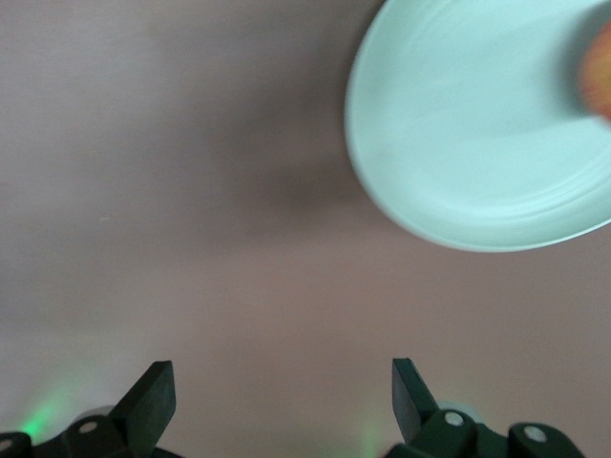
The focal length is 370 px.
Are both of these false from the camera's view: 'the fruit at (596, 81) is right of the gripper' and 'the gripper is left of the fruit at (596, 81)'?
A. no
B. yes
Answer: A
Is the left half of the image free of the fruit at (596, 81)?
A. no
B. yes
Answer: B
